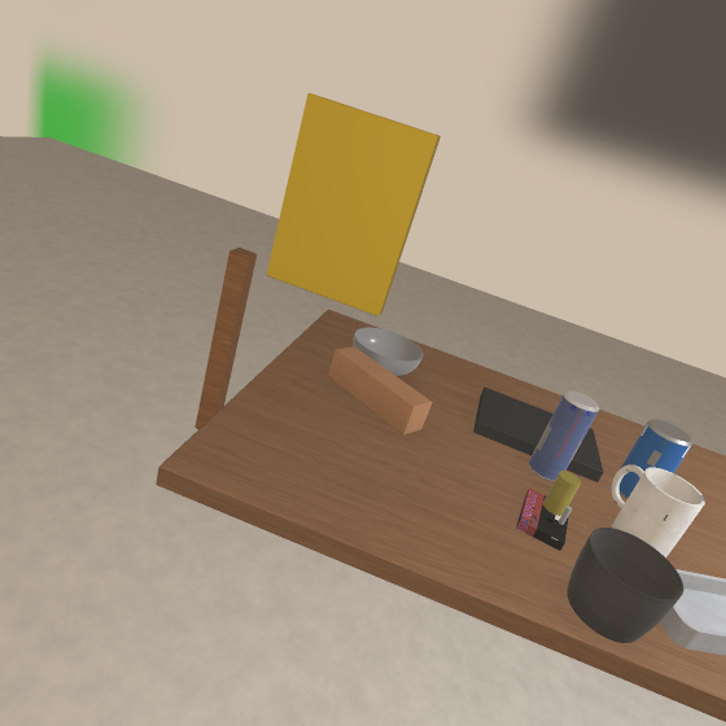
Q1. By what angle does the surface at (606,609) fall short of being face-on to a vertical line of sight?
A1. Around 84°

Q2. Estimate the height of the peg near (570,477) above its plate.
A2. Around 5 cm

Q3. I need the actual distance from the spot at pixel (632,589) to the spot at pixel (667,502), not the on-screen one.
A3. Around 20 cm

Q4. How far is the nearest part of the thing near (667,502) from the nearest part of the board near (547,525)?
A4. Around 7 cm

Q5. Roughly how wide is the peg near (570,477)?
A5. Around 3 cm

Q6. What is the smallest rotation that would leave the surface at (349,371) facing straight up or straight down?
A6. Around 90°

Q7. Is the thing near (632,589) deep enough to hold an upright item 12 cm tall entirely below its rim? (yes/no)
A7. No

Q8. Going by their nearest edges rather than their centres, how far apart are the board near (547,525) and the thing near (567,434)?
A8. Around 7 cm

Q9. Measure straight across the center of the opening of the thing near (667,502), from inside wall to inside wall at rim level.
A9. Around 7 cm

